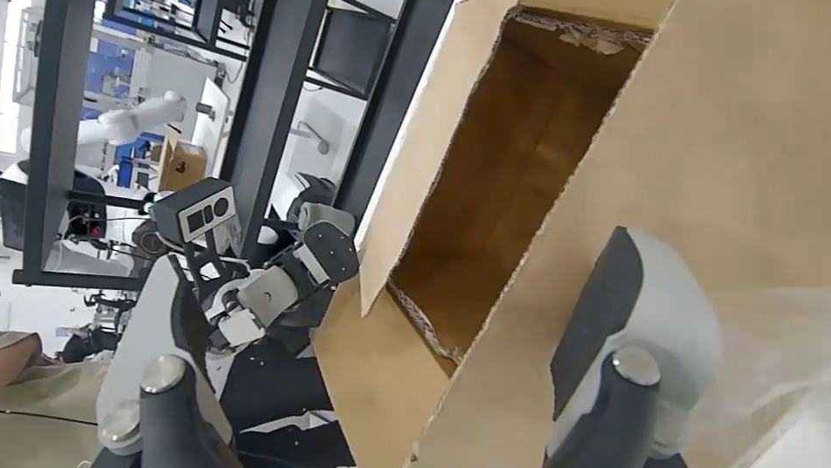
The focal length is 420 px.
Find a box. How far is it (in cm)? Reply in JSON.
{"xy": [182, 164], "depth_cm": 191.0}
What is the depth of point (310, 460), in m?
1.08
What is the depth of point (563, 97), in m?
0.41
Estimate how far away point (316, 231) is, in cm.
36.9
